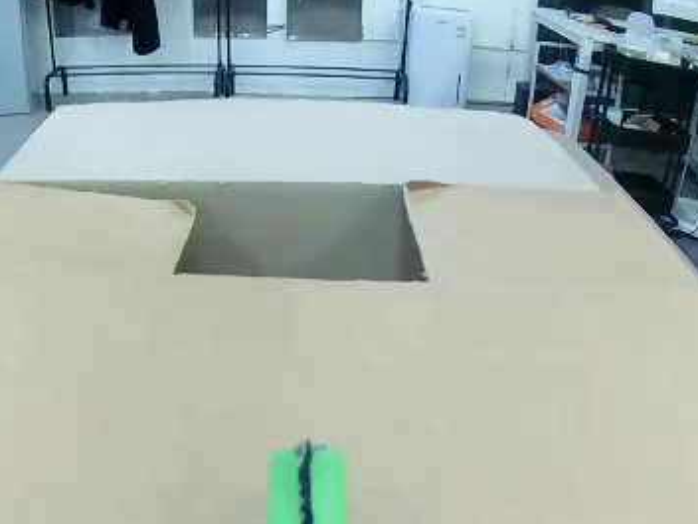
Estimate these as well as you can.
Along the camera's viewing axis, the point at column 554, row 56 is 3.284 meters out.
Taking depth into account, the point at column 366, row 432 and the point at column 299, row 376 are 0.029 meters apart.
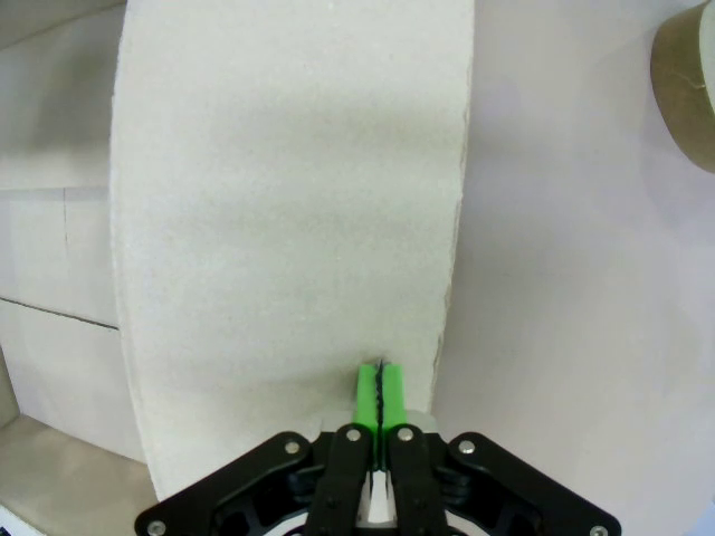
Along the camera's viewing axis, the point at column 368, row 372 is 0.141 meters out.
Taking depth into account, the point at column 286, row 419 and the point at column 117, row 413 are 0.205 meters apart.
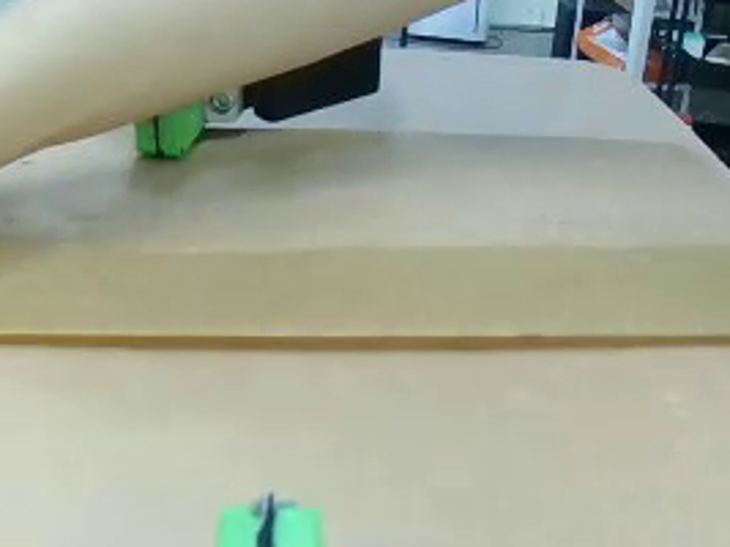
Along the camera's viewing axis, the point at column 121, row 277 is 0.262 meters out.
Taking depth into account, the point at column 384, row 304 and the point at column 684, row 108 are 2.722 meters apart.
